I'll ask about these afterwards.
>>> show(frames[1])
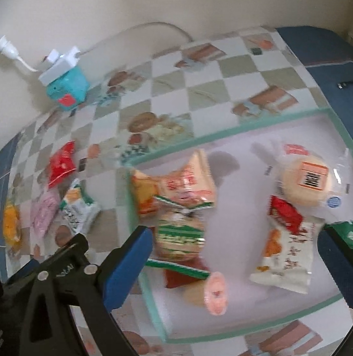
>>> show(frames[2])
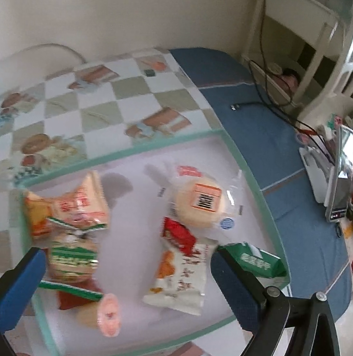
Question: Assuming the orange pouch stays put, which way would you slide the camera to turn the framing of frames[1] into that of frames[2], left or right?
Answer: right

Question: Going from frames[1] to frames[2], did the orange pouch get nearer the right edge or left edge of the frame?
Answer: left edge

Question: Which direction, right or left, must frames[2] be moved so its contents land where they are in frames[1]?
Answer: right

